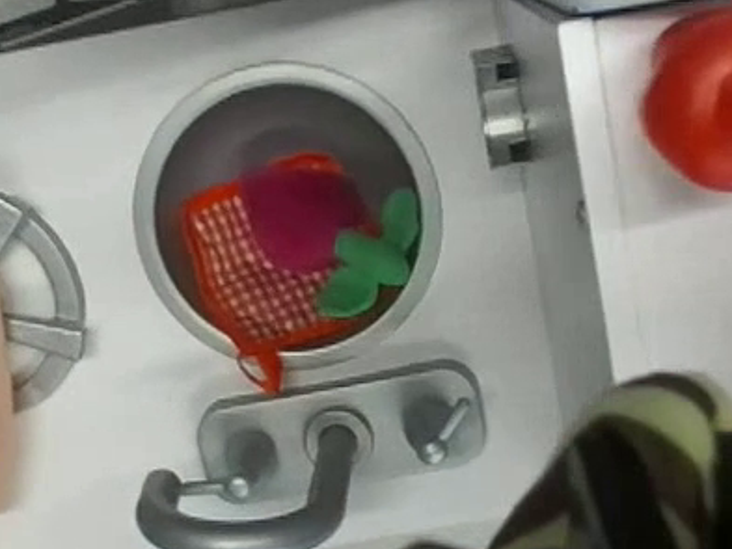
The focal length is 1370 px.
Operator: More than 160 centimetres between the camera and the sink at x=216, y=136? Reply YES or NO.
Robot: NO
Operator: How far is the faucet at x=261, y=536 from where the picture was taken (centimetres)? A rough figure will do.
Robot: That's 61 centimetres.
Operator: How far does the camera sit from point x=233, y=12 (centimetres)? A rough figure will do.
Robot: Close to 71 centimetres.
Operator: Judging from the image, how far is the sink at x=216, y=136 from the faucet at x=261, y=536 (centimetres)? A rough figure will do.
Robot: Around 23 centimetres, point to point.
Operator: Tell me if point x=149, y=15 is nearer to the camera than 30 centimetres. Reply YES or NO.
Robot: NO
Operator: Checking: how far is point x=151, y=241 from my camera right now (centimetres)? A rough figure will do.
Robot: I'd say 74 centimetres.
